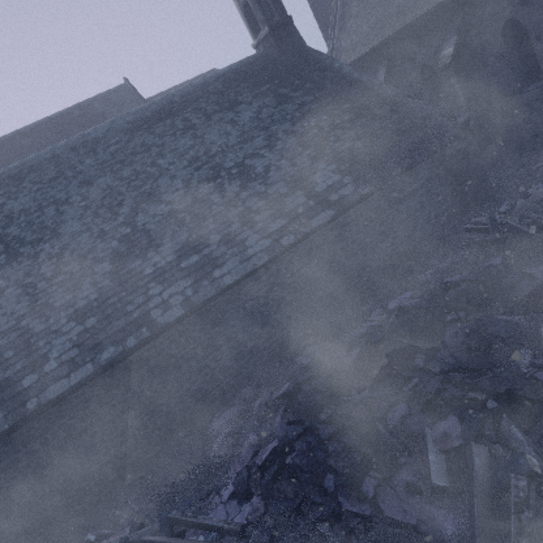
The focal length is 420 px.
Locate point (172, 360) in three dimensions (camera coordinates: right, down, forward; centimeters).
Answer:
(-254, 225, 1096)

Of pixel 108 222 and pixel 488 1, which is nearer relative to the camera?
pixel 108 222

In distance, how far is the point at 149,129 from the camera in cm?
1522

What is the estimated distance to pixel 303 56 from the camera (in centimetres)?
1707

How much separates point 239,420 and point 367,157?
27.7 feet

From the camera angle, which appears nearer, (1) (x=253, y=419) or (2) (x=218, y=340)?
(1) (x=253, y=419)

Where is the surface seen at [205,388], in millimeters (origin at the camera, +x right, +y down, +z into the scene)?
(-1754, 3043, 11367)

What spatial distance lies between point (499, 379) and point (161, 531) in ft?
21.3

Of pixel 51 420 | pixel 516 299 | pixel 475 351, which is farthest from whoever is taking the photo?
pixel 51 420

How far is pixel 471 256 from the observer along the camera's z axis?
11.4 m

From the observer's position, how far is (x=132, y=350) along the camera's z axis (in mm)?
10371

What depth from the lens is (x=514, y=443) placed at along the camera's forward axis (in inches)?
240

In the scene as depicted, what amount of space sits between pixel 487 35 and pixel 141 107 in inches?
537

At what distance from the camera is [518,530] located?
501cm

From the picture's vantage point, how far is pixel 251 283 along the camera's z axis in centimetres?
1158

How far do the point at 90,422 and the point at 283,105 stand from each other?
39.5 feet

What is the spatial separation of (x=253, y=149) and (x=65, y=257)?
269 inches

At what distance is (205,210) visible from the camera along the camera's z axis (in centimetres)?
1266

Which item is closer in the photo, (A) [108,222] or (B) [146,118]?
(A) [108,222]

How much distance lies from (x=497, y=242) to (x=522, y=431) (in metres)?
6.36

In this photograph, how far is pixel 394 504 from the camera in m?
6.09

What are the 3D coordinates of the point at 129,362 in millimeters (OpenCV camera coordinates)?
(-3506, 2194, 10554)

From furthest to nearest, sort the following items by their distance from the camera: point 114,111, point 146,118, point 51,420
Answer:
1. point 114,111
2. point 146,118
3. point 51,420
